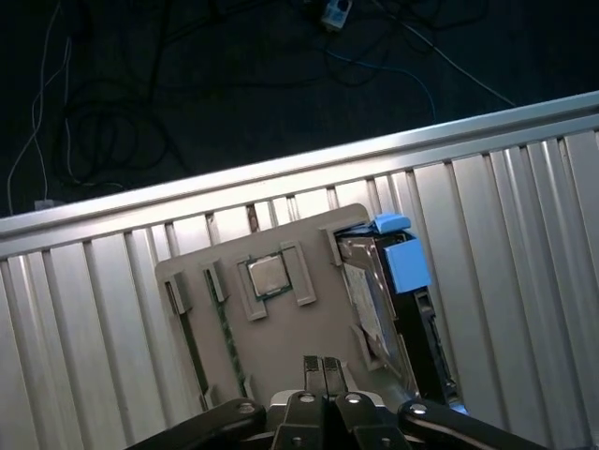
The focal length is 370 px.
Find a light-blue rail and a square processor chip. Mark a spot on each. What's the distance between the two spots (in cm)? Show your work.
Light-blue rail: at (403, 262), depth ≈ 20.0 cm
Square processor chip: at (269, 276), depth ≈ 34.0 cm
Offset in the image plane ≈ 8.8 cm
Depth offset = 34.0 − 20.0 = 14.0 cm
Distance = √(offset in the image plane² + depth offset²) = √(8.8² + 14.0²) = 16.5 cm
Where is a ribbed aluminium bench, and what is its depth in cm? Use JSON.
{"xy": [514, 234], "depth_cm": 36.6}
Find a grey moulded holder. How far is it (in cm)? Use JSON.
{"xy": [281, 352], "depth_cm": 34.7}
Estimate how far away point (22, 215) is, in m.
0.347
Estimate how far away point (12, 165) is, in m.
1.159
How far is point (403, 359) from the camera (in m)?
0.210
